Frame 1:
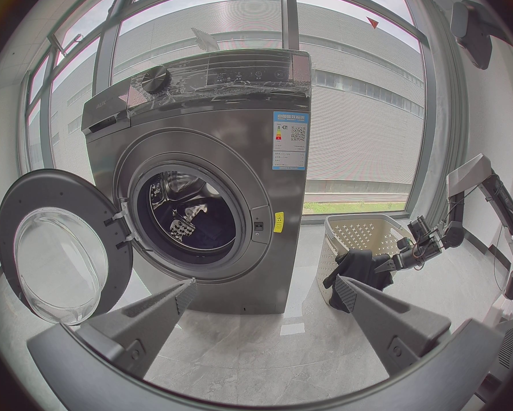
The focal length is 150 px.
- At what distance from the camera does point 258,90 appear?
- 0.217 metres
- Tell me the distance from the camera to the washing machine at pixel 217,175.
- 0.303 metres
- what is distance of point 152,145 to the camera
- 0.271 metres
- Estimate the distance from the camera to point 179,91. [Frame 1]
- 0.214 metres
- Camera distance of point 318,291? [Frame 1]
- 0.638 metres
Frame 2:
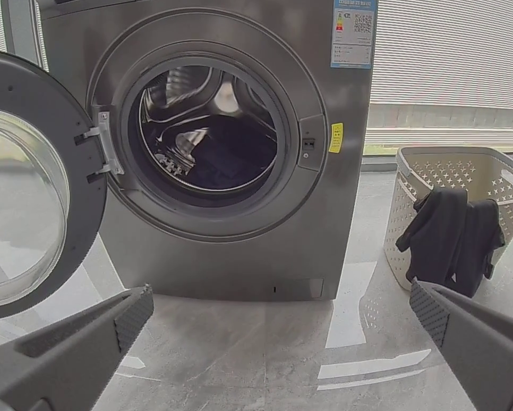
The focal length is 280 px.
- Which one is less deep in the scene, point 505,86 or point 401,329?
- point 401,329
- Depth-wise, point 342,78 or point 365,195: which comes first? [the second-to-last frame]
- point 342,78
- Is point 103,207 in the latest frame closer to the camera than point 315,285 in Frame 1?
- yep
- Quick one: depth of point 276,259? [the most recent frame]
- 0.630 metres
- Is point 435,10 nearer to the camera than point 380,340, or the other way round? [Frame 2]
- point 380,340
